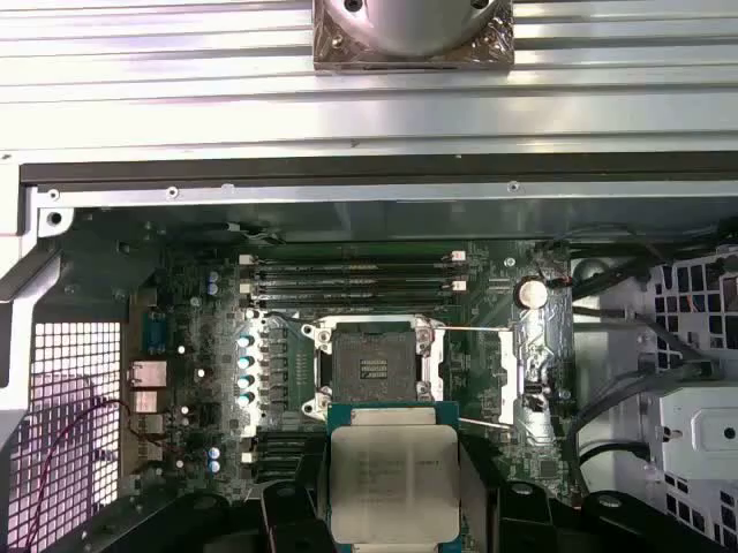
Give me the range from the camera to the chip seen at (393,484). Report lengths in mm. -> 151 mm
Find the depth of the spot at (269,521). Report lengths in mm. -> 99 mm
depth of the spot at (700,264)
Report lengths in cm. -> 28.3 cm
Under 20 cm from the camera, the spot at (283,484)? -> yes
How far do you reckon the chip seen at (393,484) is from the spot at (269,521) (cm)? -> 6.2 cm
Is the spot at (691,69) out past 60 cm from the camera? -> no
